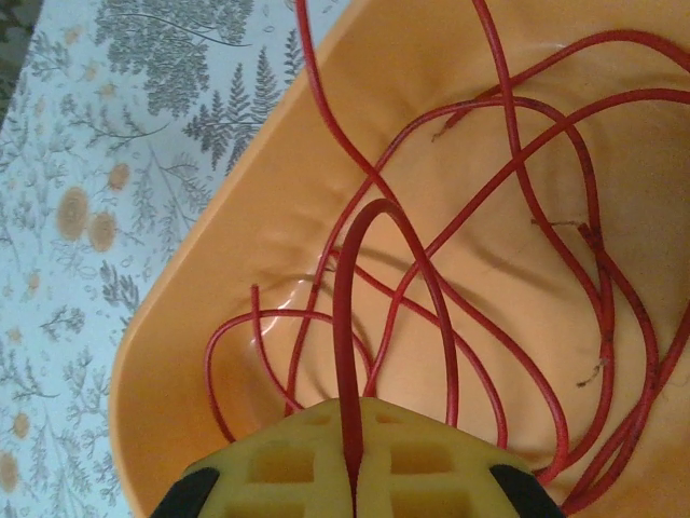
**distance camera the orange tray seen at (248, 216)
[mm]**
Maybe 155 mm.

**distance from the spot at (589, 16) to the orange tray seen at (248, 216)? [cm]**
About 13.3 cm, straight-line.

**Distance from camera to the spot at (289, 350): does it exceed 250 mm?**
no

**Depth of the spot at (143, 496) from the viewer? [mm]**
Maybe 154 mm.

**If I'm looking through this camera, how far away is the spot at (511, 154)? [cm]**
Roughly 16.0 cm.

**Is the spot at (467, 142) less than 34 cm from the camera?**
yes

